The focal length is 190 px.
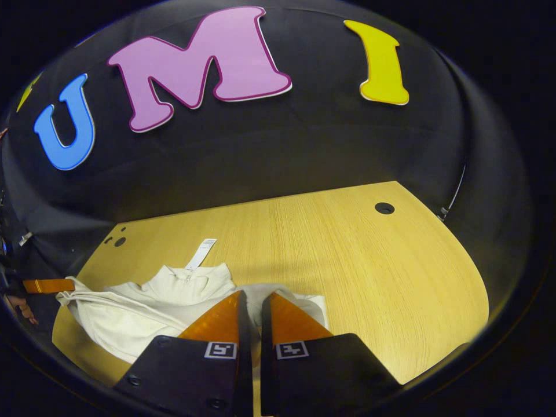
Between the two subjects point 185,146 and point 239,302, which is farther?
point 185,146

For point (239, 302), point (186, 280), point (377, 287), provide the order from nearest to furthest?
point (239, 302), point (377, 287), point (186, 280)

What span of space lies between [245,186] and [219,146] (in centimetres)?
15.3

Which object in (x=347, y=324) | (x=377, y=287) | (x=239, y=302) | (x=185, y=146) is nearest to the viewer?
(x=239, y=302)

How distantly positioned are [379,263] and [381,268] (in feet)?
0.048

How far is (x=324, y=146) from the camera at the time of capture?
42.7 cm

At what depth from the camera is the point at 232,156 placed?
41.6 centimetres

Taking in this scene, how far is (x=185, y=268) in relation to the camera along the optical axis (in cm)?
35.7

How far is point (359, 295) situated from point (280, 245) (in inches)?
8.06

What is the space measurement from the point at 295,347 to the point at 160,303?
13.48 inches

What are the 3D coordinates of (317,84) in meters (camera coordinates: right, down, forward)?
(0.094, -0.290, 0.300)

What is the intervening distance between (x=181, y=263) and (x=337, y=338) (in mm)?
407

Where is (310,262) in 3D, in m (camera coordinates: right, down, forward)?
(0.065, 0.117, 0.345)

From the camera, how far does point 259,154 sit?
423mm

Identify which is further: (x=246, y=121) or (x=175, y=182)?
(x=175, y=182)

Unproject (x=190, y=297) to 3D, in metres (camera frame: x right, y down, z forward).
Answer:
(-0.157, 0.191, 0.282)

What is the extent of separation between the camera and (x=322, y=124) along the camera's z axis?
379 mm

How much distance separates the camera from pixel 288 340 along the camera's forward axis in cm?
7.3

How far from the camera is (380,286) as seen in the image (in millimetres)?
263

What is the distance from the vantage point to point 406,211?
0.420m

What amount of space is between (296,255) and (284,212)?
16.7 cm

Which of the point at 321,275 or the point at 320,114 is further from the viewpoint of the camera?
the point at 320,114

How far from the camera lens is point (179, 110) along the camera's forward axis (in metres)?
0.294
